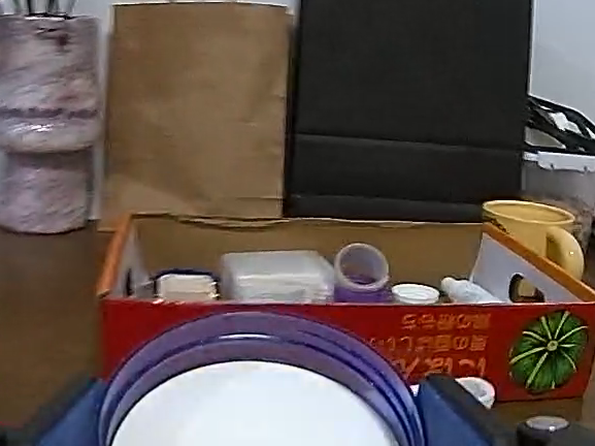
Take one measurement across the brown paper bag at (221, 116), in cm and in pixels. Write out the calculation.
Physical span ≈ 20.7 cm
Edge pixels: (106, 111), (284, 119)
Apparent span = √((284 − 106)² + (119 − 111)²) = 178 px
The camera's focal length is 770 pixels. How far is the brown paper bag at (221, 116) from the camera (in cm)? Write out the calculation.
Distance from the camera = focal length × physical span ÷ apparent span = 770 × 20.7 ÷ 178 = 89.5 cm
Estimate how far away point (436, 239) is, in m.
0.684
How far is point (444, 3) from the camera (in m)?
0.787
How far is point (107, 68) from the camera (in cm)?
87.6
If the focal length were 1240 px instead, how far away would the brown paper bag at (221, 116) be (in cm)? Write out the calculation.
Distance from the camera = focal length × physical span ÷ apparent span = 1240 × 20.7 ÷ 178 = 144.2 cm
